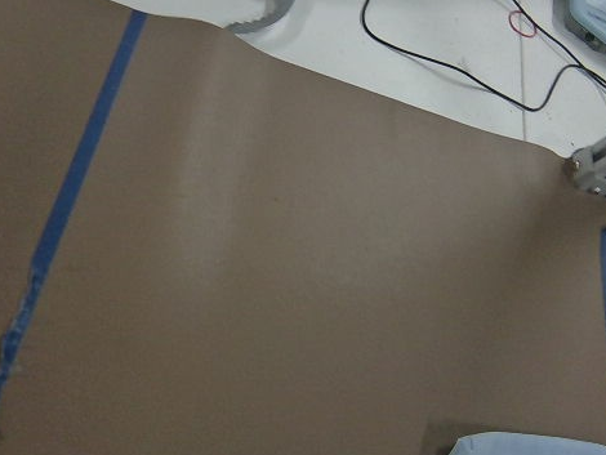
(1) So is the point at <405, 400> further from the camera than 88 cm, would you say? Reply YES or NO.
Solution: NO
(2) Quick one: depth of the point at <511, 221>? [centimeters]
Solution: About 45.3 cm
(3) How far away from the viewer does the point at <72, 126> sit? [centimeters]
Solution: About 36.7 cm
